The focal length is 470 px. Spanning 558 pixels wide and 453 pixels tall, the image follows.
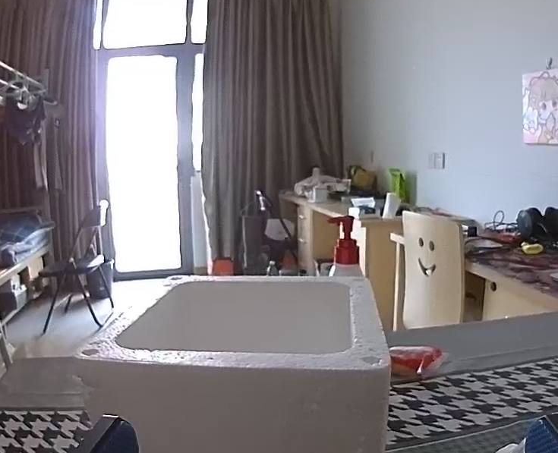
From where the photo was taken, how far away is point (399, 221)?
1.995 m

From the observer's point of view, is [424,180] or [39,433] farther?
[424,180]

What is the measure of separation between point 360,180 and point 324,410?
3073 millimetres

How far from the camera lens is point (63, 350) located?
95.10 inches

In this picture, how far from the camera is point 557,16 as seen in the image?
142.8cm

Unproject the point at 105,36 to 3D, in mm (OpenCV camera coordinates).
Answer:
(-1547, -1695, 3688)

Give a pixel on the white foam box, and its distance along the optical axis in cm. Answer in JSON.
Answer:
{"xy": [244, 422], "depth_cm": 22.9}

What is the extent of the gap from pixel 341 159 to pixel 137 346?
12.605 feet

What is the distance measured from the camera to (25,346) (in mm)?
2448

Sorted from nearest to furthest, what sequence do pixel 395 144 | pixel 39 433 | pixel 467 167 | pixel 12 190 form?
pixel 39 433, pixel 467 167, pixel 395 144, pixel 12 190

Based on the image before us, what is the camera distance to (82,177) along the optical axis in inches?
141.36

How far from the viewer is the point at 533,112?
1627mm

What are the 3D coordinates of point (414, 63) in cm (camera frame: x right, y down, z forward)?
(78.6, -99.8, 261.3)

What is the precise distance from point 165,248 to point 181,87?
139.5 cm

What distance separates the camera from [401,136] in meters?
2.872

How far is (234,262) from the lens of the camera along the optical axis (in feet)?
12.461

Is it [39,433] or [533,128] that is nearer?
[39,433]

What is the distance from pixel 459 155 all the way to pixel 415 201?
0.539 metres
